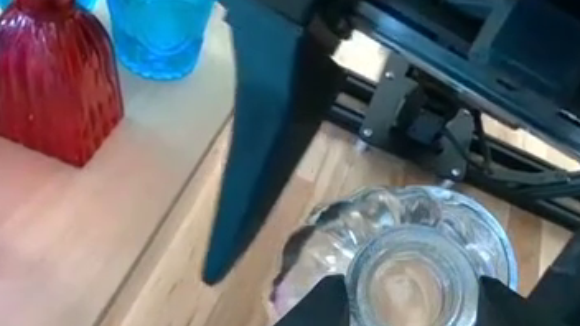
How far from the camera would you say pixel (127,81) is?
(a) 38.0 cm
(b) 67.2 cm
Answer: (a)
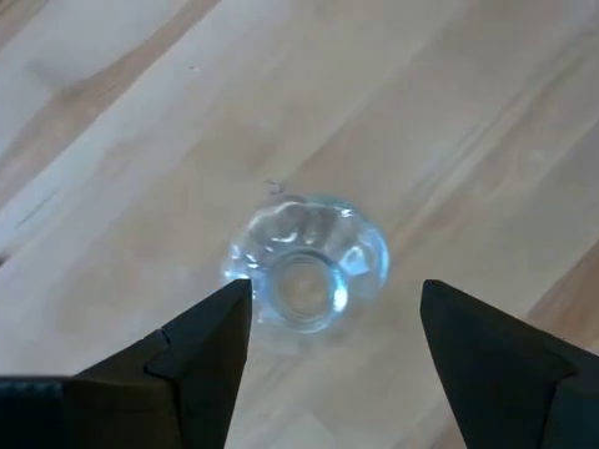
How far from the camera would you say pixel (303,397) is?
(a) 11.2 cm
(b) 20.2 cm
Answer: (b)
